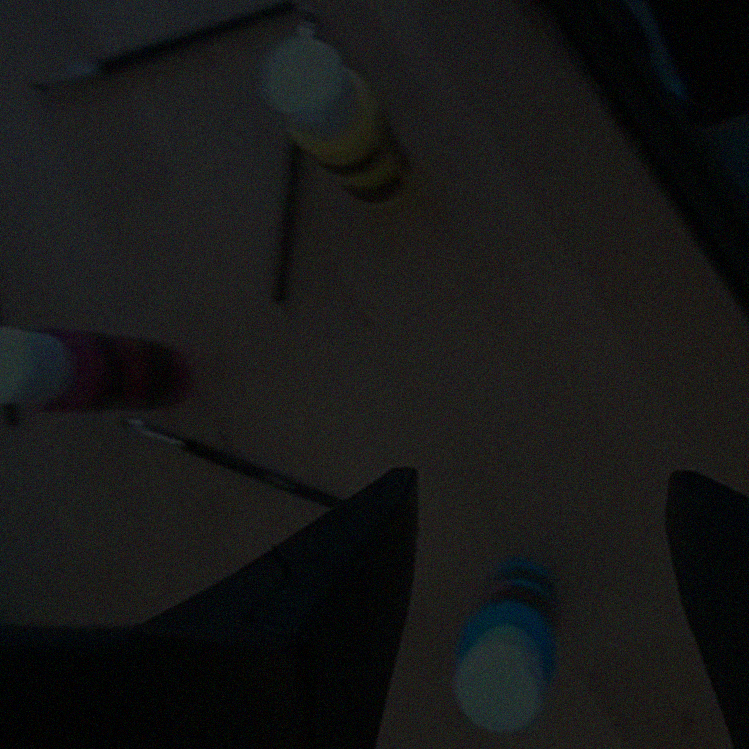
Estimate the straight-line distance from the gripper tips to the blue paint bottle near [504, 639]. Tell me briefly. About 12.0 centimetres straight-line.
